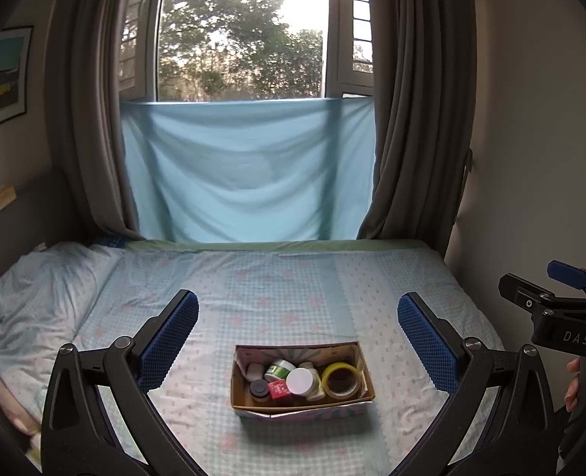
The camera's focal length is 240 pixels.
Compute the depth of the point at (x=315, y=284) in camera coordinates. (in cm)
About 85.6 centimeters from the camera.
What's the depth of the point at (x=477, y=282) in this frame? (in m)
Roughly 0.848 meters.
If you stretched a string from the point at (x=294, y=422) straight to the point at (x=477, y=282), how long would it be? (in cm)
Around 96.9 centimeters.
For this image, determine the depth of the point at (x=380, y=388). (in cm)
51.6 centimeters.
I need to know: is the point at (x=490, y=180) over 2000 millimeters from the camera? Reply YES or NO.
NO
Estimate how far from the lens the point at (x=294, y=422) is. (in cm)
Depth: 44.7 centimeters.
